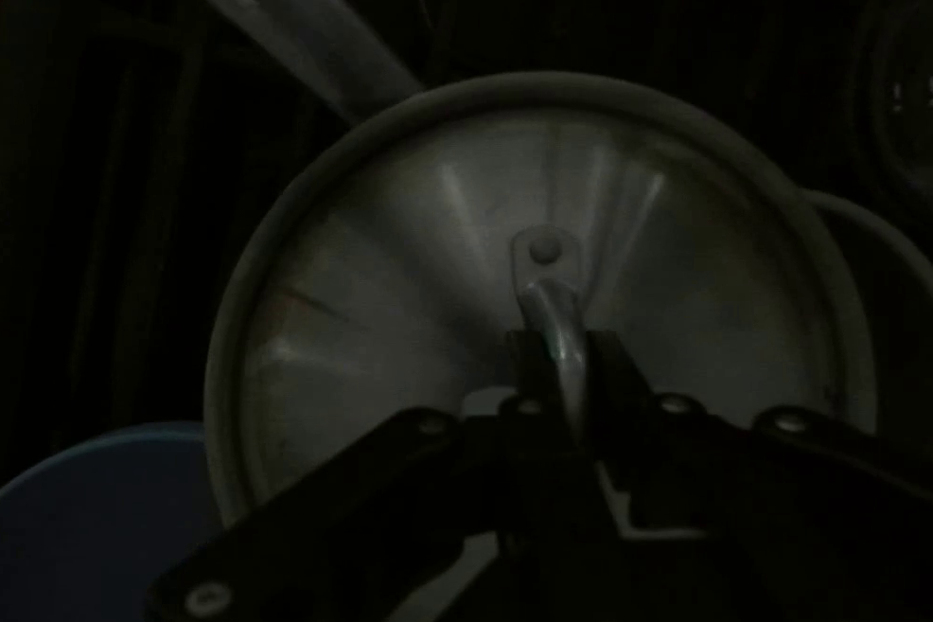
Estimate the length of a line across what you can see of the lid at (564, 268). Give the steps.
True size: about 16.8 cm
Endpoints: (219, 316), (825, 232)
Apparent size = sqrt((825 - 219)^2 + (316 - 232)^2) = 612 px
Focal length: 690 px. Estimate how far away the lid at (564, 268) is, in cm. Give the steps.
Depth = focal length * true size / apparent size = 690 * 16.8 / 612 = 18.9 cm
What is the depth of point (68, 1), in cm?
28.8
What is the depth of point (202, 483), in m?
0.313
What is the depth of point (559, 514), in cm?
9.1
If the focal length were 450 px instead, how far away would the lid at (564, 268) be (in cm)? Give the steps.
Depth = focal length * true size / apparent size = 450 * 16.8 / 612 = 12.4 cm
